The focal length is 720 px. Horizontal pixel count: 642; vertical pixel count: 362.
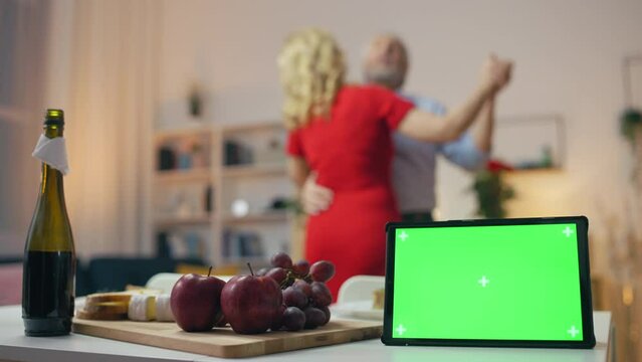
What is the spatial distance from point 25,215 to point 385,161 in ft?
11.4

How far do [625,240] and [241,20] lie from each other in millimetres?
3725

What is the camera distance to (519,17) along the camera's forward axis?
537cm

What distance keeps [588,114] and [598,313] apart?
3996mm

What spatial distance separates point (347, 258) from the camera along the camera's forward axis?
7.53ft

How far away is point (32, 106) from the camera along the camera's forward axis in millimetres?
5047

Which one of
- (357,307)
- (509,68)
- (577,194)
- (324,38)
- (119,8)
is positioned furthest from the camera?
(119,8)

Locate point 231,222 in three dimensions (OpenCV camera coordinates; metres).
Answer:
(-0.77, 0.36, 6.16)

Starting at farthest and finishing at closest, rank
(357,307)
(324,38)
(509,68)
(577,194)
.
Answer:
(577,194), (324,38), (509,68), (357,307)

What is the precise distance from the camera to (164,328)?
3.21 ft

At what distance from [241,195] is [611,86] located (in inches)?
122

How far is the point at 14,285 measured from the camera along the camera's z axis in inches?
117

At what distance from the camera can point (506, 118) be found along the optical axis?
17.3 ft

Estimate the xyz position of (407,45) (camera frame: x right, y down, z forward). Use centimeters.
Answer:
(69, -108, 573)

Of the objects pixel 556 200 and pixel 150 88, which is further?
pixel 150 88

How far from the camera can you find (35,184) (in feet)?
16.3

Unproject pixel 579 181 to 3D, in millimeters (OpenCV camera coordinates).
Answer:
(1809, 4, 5020)

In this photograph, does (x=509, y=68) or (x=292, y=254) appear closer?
(x=509, y=68)

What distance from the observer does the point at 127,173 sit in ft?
19.6

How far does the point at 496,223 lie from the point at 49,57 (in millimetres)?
4957

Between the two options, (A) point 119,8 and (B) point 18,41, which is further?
(A) point 119,8

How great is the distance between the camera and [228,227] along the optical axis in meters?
6.19

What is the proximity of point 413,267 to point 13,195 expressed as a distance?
458 centimetres
